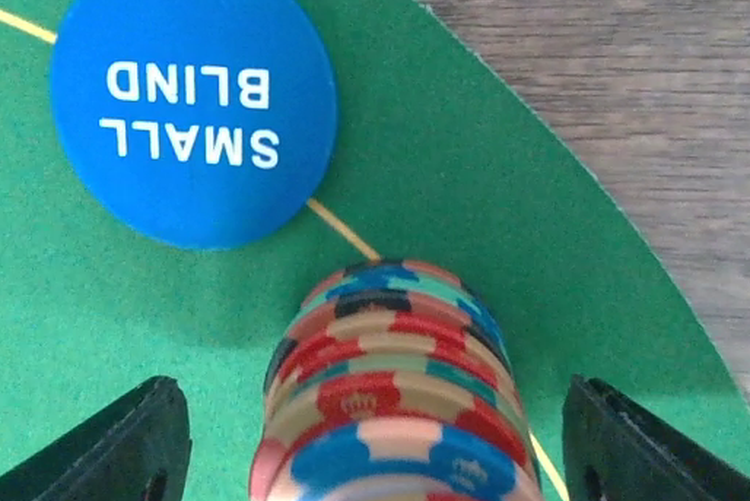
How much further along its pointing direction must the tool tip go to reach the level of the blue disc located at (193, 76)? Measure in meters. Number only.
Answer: 0.020
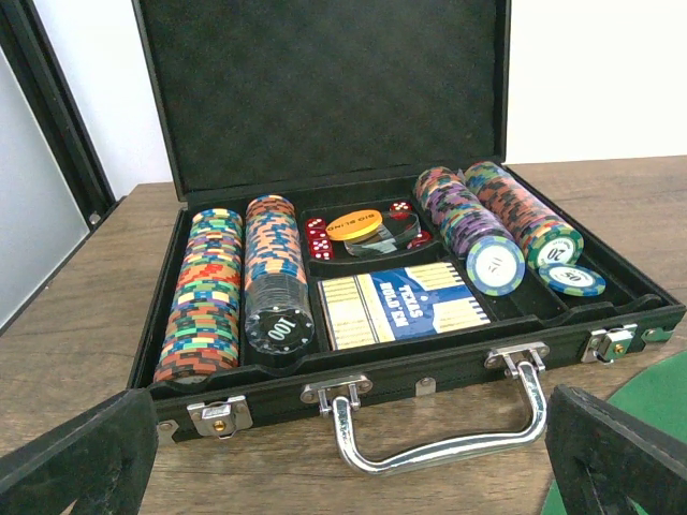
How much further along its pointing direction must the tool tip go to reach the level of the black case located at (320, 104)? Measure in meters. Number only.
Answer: 0.305
